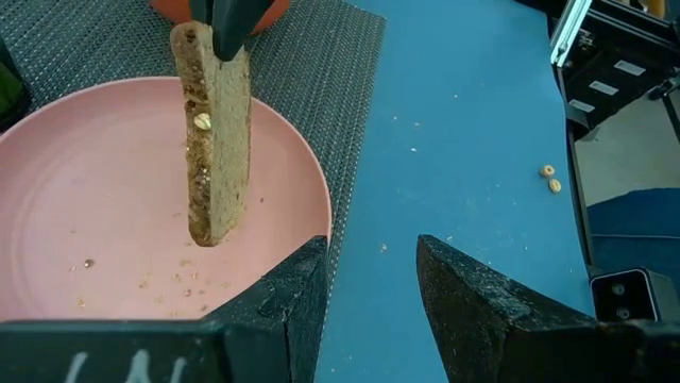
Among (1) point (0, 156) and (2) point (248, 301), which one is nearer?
(2) point (248, 301)

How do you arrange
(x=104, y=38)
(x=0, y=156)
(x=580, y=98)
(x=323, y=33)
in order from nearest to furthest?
(x=0, y=156) → (x=104, y=38) → (x=323, y=33) → (x=580, y=98)

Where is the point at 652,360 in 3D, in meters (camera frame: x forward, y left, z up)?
(0.035, -0.032, -0.017)

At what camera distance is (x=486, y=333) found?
0.213ft

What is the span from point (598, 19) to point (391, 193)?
0.443m

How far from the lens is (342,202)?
0.857ft

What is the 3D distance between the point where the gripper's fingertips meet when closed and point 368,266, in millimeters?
139

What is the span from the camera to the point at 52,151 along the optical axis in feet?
0.692

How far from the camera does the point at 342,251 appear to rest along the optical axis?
0.245 meters

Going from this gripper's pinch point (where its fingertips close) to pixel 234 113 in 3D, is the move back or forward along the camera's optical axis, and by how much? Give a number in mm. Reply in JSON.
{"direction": "forward", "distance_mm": 73}

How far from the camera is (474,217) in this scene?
0.942 ft

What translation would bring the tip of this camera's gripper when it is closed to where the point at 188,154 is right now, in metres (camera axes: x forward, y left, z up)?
(0.047, 0.080, 0.037)

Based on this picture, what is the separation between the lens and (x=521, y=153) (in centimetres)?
33.7

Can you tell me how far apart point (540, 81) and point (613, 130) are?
5.700ft

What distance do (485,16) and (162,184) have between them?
0.430 metres

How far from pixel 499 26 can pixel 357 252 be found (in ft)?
1.222

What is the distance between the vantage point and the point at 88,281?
0.191m

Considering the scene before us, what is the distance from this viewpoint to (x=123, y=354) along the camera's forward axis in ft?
0.116

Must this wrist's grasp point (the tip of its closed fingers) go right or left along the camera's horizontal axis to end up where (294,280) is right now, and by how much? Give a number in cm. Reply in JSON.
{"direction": "left", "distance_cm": 2.1}

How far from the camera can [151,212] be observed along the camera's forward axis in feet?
0.717

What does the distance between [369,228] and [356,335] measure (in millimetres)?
76

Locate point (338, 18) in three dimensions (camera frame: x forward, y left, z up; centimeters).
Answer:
(36.0, 0.5, 18.5)

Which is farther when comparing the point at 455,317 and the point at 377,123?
the point at 377,123

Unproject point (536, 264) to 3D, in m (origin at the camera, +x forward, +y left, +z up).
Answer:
(0.281, -0.159, -0.057)

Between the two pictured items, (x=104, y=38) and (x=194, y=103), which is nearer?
(x=194, y=103)

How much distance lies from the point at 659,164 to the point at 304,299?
224.3cm

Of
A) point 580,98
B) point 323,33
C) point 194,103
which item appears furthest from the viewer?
point 580,98
